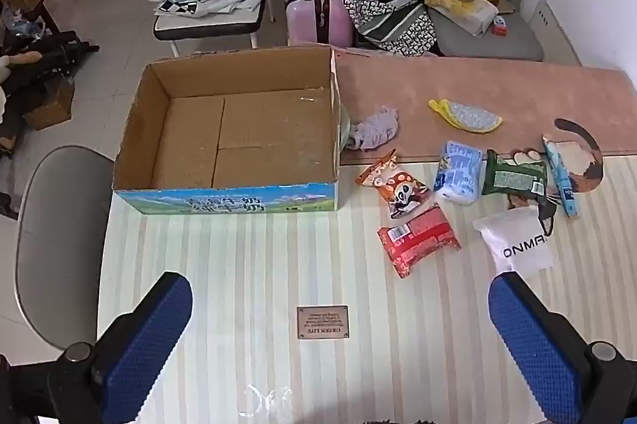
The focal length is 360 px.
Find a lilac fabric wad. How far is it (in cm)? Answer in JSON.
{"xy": [378, 129], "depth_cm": 59.1}
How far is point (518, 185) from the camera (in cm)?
54.5
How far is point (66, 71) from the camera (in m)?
1.534
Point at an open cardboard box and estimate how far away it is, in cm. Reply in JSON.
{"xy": [230, 133], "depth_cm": 61.6}
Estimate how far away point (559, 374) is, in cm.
6.7
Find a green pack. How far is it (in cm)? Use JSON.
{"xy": [514, 175], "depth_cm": 55.0}
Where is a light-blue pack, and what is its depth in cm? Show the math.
Location: (459, 173)
Opposite edges: (439, 167), (480, 179)
Span in pixels = √((480 − 439)² + (179 − 167)²) = 43 px
True span ≈ 7.0 cm
Distance = focal length × true span ÷ span in pixels = 360 × 7.0 ÷ 43 = 58.6 cm
